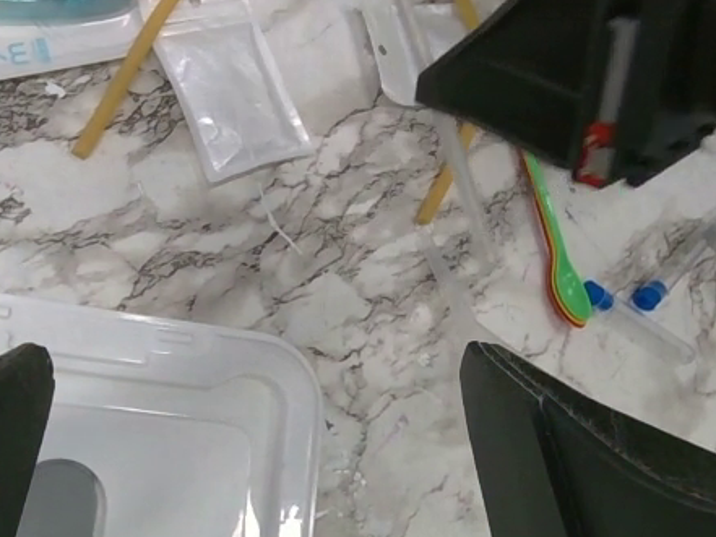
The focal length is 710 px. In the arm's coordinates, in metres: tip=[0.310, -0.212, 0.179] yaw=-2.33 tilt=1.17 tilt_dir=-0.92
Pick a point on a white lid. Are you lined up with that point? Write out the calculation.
White lid: at (184, 417)
Spot straight below the gripper: (140, 408)
Gap right in the image ~ 0.018 m
Gap up in the image ~ -0.003 m
Image right, in the arm's axes = (cos(yaw), sin(yaw)) = (cos(-2.33), sin(-2.33)) = (-0.688, -0.725)
Image up, in the arm's axes = (-sin(yaw), cos(yaw)) = (0.725, -0.688)
Move = gap right * image right + gap up * image up = 0.018 * (-0.688, -0.725) + (-0.003) * (0.725, -0.688) = (-0.015, -0.011) m
Target = tip + move = (0.310, -0.212) + (-0.015, -0.011) = (0.295, -0.223) m
Length of the move = sqrt((-0.015)**2 + (-0.011)**2) = 0.019 m
Lined up (within 0.02 m)? 0.019 < 0.02, so yes
